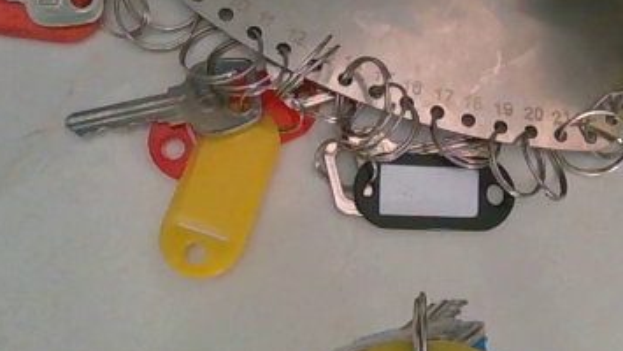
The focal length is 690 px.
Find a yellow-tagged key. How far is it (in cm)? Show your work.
Pixel: (211, 214)
Edge pixels: (188, 273), (244, 130)
Size in the image = sqrt((244 - 188)^2 + (273 - 130)^2) = 154 px
True size: about 4.1 cm
Depth = focal length * true size / size in the image = 690 * 4.1 / 154 = 18.4 cm
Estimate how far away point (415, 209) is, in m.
0.197
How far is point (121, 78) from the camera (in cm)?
19.1
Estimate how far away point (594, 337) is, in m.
0.204
